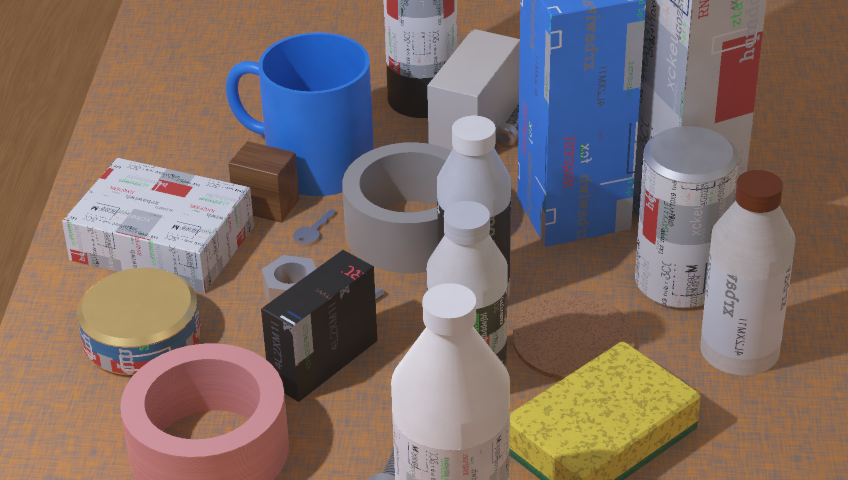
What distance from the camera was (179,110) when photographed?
1519mm

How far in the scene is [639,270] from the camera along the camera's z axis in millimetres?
1309

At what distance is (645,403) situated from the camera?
118.5 cm

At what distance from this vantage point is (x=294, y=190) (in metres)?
1.404

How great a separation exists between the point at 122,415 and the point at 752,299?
1.398 ft

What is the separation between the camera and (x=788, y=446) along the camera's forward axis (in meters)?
1.196

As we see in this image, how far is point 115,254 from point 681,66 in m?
0.441

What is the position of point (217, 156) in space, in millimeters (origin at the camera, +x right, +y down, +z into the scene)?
(-169, -68, 1466)

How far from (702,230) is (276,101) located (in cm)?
34.6

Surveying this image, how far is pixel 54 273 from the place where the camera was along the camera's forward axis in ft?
4.439

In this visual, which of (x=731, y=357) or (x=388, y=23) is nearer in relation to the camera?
(x=731, y=357)

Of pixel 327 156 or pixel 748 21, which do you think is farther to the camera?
pixel 327 156

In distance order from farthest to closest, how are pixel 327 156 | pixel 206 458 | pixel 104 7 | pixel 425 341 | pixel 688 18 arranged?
pixel 104 7 → pixel 327 156 → pixel 688 18 → pixel 206 458 → pixel 425 341

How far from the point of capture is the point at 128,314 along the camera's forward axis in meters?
1.261

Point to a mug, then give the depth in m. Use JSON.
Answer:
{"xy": [312, 116], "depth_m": 1.373}

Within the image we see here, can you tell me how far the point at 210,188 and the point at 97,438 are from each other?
238mm

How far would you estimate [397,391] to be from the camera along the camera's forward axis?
103.1 centimetres

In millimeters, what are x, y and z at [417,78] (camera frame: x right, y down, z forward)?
(-5, -133, 1478)
